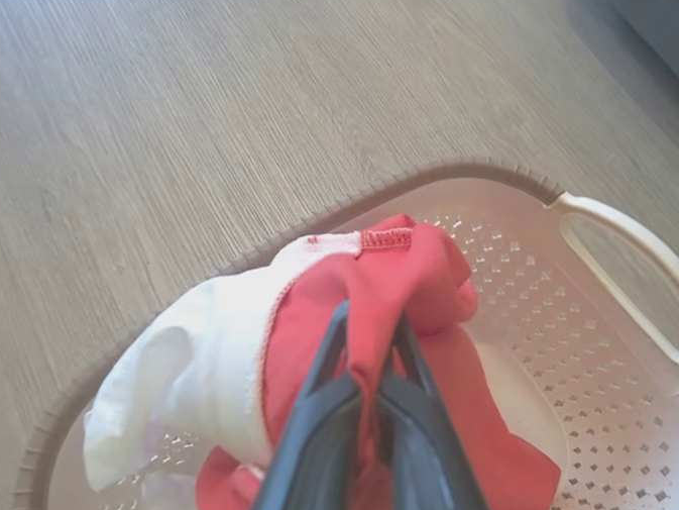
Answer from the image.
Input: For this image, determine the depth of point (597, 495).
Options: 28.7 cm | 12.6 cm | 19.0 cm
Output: 28.7 cm
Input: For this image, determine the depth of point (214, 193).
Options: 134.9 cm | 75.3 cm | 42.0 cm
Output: 42.0 cm
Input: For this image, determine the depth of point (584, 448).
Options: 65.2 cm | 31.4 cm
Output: 31.4 cm
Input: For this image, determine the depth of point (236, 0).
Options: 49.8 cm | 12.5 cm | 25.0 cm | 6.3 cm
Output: 49.8 cm
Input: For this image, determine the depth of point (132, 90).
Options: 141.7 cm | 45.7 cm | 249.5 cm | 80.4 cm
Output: 45.7 cm
